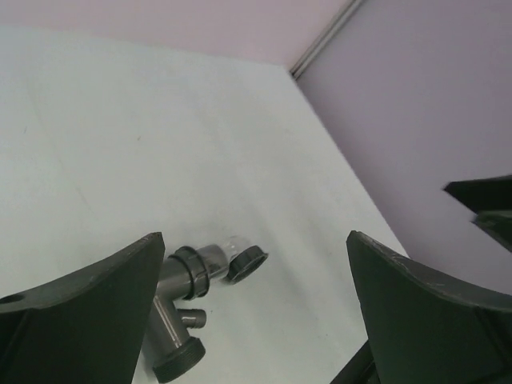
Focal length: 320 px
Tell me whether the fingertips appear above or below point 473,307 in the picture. Above.
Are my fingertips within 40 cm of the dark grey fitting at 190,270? Yes.
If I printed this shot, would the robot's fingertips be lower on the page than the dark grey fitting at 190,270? No.
